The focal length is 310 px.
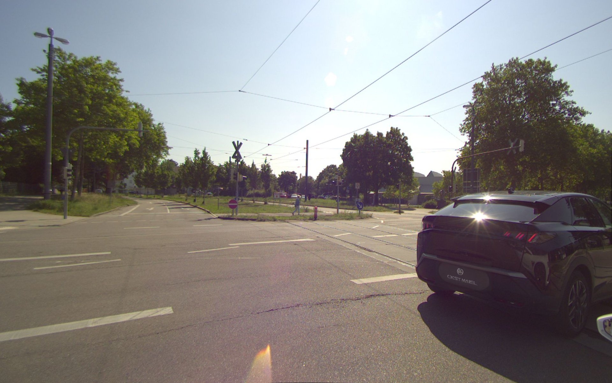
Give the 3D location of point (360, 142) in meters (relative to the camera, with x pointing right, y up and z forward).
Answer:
(8.28, 7.81, 50.17)

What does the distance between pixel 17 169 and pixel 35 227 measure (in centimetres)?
4004

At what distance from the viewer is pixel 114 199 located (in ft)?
118

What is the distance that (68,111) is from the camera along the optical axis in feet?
81.3

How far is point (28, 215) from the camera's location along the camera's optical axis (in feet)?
55.4

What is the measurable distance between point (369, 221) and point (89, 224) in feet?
44.1

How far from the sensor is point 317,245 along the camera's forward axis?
8843 mm

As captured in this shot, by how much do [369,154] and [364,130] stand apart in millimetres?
4173

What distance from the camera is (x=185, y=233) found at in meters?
11.0

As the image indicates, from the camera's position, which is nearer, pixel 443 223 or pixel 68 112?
pixel 443 223

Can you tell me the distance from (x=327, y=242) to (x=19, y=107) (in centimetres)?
3052

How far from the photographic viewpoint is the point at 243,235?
10517 mm

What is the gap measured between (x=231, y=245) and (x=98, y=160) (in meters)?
47.3

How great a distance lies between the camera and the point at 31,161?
44245 mm

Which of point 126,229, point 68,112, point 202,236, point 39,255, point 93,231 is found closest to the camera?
point 39,255

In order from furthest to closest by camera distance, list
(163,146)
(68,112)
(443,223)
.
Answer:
(163,146), (68,112), (443,223)

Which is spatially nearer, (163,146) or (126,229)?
(126,229)

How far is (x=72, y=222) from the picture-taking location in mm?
14646

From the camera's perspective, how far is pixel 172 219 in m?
16.5

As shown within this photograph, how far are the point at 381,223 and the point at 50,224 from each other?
15.4m

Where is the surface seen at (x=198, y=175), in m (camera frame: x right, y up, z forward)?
(-13.52, 2.17, 38.69)

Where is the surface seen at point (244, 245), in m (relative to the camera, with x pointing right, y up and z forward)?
(-1.74, -1.34, 8.47)

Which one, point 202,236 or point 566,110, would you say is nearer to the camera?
point 202,236
